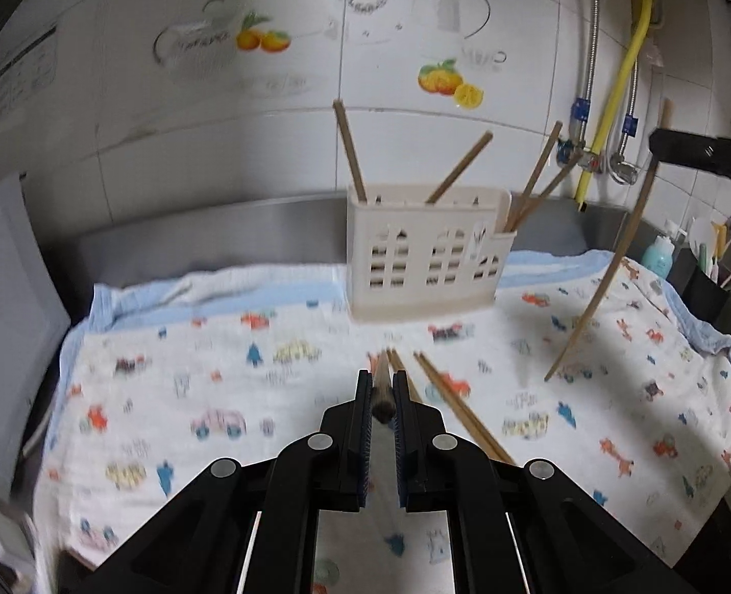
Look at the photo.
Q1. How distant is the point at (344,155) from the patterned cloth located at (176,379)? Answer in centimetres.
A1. Taking depth into account, the patterned cloth located at (176,379) and the point at (344,155) are 33.2 cm apart.

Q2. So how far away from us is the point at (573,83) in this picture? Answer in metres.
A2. The point at (573,83) is at a depth of 0.350 m.

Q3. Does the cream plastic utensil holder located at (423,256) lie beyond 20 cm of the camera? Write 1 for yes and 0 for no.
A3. 1

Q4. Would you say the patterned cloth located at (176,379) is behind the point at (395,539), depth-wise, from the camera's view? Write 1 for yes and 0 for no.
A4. 1

